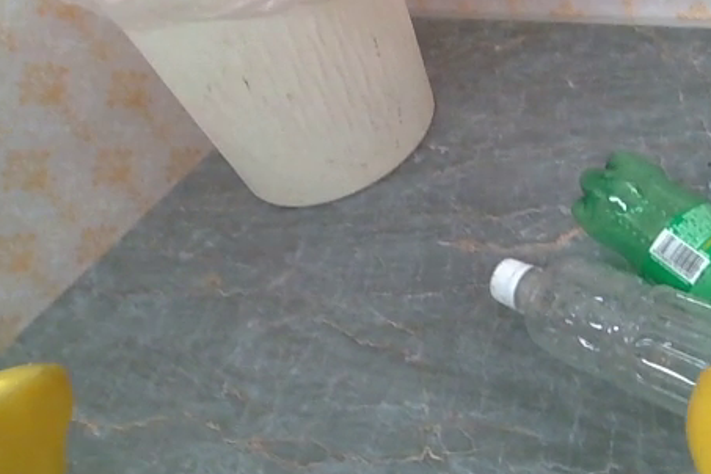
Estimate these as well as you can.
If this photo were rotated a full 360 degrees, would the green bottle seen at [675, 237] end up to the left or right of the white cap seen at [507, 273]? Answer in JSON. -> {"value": "right"}
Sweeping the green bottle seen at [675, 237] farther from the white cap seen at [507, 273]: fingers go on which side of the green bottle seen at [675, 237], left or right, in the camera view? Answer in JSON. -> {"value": "left"}
